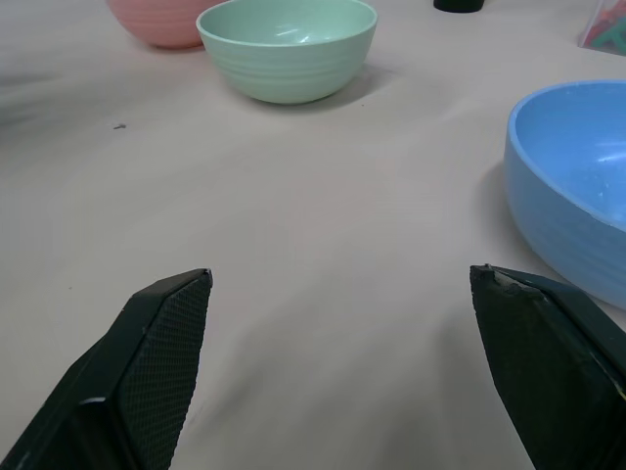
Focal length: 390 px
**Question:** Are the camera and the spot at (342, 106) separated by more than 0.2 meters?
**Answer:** yes

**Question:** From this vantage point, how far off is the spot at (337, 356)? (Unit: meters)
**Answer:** roughly 0.145 meters

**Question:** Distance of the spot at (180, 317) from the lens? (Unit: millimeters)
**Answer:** roughly 80 millimeters

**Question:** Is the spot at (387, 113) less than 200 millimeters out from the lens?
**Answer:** no

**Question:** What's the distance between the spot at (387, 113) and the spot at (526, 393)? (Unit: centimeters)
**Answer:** roughly 24.6 centimeters

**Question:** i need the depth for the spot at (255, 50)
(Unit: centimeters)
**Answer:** roughly 23.4 centimeters

